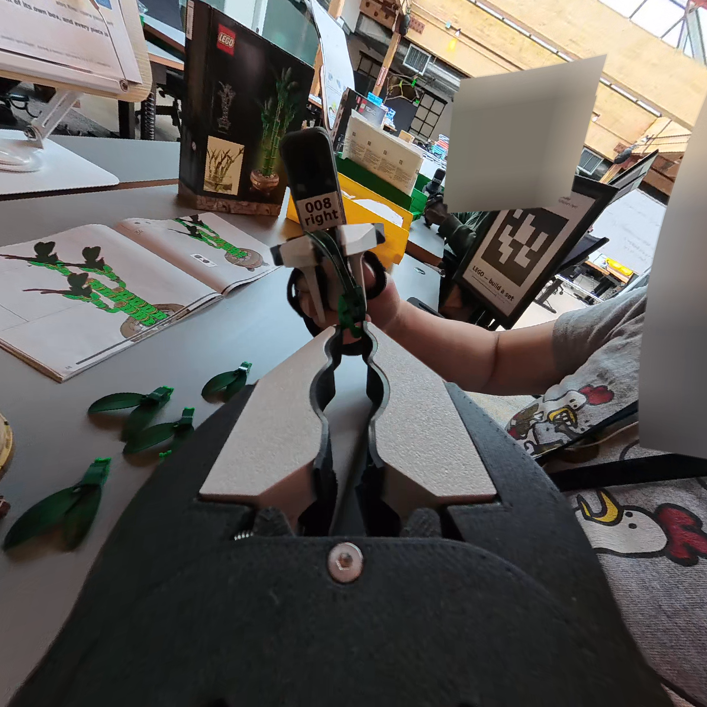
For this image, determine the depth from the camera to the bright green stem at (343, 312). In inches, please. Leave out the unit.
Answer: 6
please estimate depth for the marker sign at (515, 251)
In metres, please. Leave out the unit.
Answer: 0.69
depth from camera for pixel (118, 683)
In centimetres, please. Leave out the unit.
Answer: 4
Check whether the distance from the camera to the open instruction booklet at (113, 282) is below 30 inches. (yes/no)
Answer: Yes.
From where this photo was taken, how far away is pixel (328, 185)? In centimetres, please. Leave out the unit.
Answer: 27
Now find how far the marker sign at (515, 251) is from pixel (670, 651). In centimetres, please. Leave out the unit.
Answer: 69
